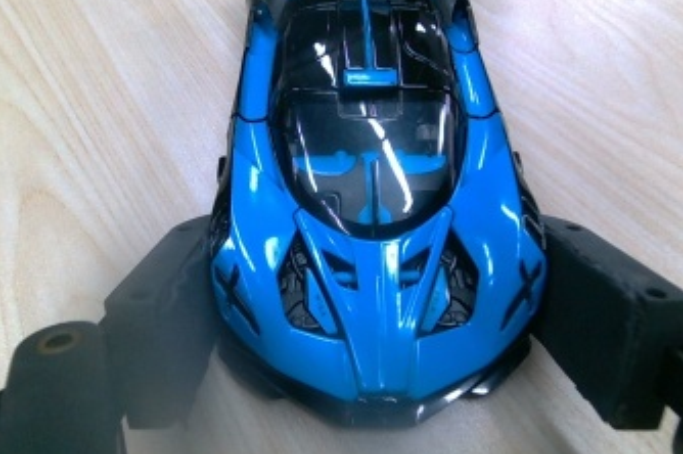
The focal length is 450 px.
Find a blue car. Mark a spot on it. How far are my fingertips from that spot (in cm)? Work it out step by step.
Where the fingertips would meet: at (367, 244), depth ≈ 11.2 cm
Blue car: at (379, 262), depth ≈ 7.5 cm
Ahead = object depth − fingertip depth = 7.5 − 11.2 = -3.7 cm
Right of the fingertips ≈ -0.1 cm
Down from the fingertips ≈ 0.1 cm
Distance = √(ahead² + right² + down²) = √((-3.7)² + (-0.1)² + 0.1²) = 3.7 cm
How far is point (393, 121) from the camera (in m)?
0.082
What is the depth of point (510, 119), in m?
0.134
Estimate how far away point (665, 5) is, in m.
0.161
